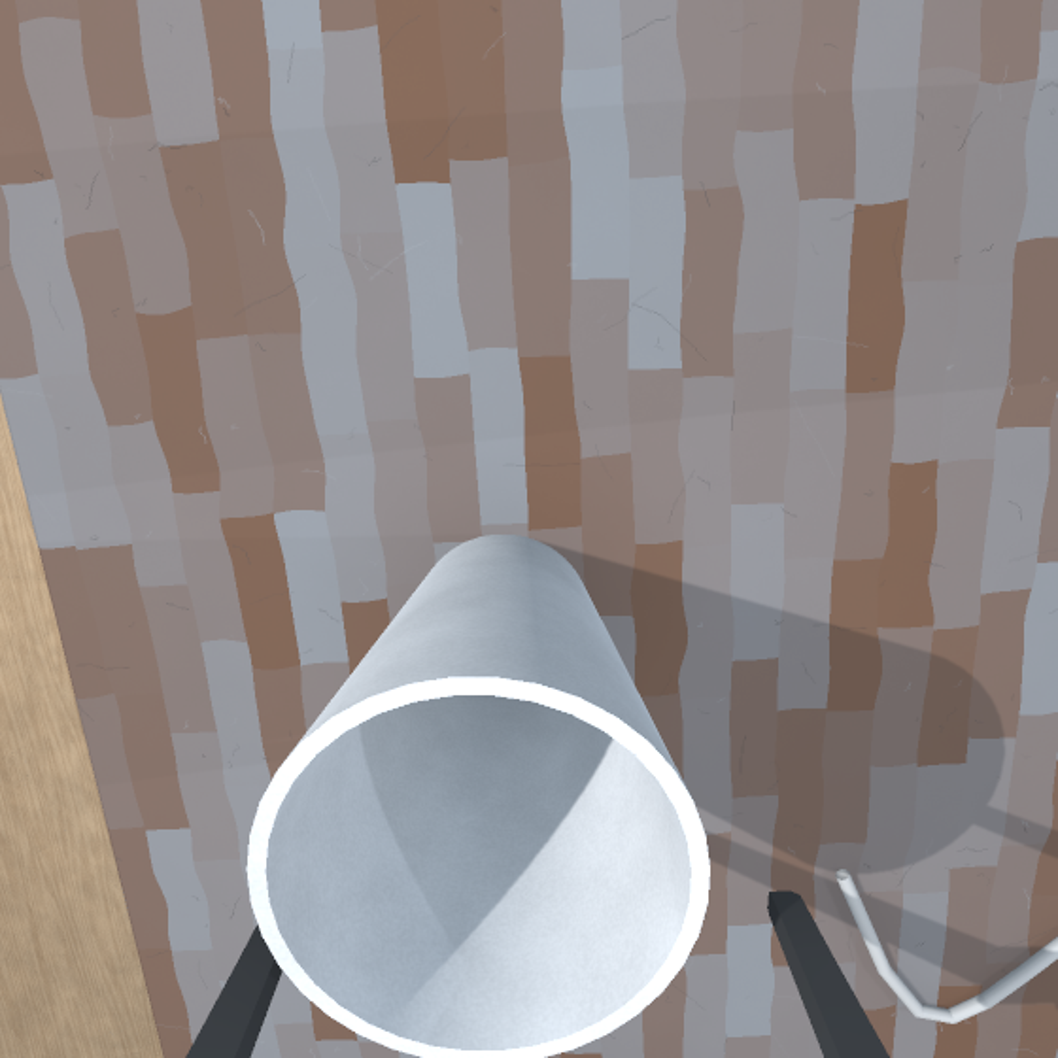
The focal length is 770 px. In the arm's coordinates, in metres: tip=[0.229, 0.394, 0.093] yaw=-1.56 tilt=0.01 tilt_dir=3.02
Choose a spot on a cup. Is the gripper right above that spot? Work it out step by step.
Cup: at (482, 826)
Where the gripper would land: (535, 864)
Offset right in the picture ~ -0.012 m
Offset up in the picture ~ 0.000 m
Picture right, in the arm's axes = (cos(yaw), sin(yaw)) = (cos(-1.56), sin(-1.56)) = (0.011, -1.000)
Picture up, in the arm's axes = (-sin(yaw), cos(yaw)) = (1.000, 0.011)
Move = offset right * picture right + offset up * picture up = -0.012 * (0.011, -1.000) + 0.000 * (1.000, 0.011) = (0.000, 0.012) m
New position = tip + move = (0.229, 0.394) + (0.000, 0.012) = (0.229, 0.406) m
Length of the move = sqrt(0.000**2 + 0.012**2) = 0.012 m
Lined up (within 0.02 m)? 0.012 < 0.02, so yes
